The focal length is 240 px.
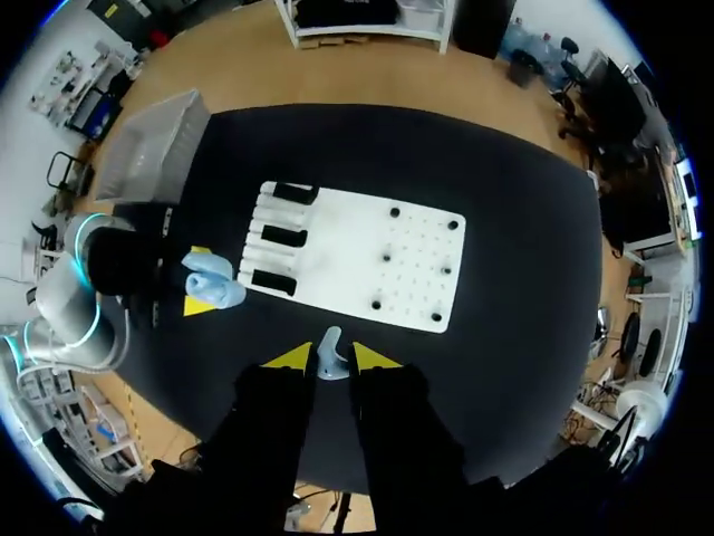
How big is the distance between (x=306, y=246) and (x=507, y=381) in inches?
14.27

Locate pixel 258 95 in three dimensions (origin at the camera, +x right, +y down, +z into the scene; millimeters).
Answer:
(-562, -1113, 1233)

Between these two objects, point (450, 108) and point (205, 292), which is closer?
point (205, 292)

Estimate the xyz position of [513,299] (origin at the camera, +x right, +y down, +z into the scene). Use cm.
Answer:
(24.6, 5.6, 27.0)

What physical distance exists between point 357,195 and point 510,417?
1.416ft

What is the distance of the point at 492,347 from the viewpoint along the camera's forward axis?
0.268 m

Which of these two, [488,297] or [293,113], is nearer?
[488,297]

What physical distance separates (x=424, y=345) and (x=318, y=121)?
0.372m

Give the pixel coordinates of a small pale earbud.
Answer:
(330, 352)

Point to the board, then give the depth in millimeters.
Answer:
(368, 251), 299 millimeters

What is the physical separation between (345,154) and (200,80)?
2.191 metres

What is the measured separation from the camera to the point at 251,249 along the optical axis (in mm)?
321

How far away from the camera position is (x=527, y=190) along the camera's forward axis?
27.9cm

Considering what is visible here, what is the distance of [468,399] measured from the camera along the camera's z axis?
0.869 ft

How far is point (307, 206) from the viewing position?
1.036 feet

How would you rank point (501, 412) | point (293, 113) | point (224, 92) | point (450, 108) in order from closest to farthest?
1. point (501, 412)
2. point (293, 113)
3. point (450, 108)
4. point (224, 92)

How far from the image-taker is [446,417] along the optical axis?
0.266 metres

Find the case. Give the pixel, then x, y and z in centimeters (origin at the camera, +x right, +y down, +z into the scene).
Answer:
(213, 279), at (-10.1, 1.5, 16.8)

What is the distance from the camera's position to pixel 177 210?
35.7cm

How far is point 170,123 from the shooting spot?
37.2 centimetres
